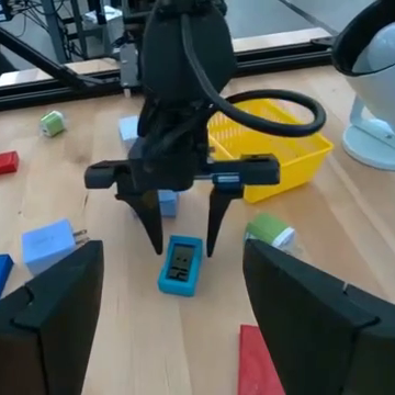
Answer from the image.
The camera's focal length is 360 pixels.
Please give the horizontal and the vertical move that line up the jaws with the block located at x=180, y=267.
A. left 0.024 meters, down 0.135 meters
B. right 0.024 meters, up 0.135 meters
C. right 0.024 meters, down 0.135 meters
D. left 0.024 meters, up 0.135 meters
C. right 0.024 meters, down 0.135 meters
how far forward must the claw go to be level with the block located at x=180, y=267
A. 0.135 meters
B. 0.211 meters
B. 0.211 meters
